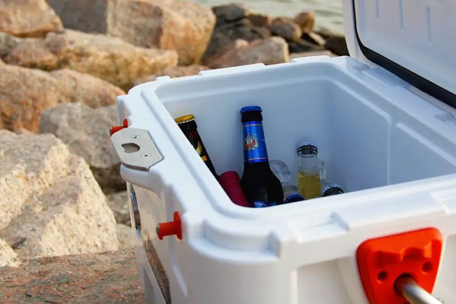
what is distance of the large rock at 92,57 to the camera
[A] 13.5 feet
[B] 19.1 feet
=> [A] 13.5 feet
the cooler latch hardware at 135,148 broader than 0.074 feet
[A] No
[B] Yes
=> [B] Yes
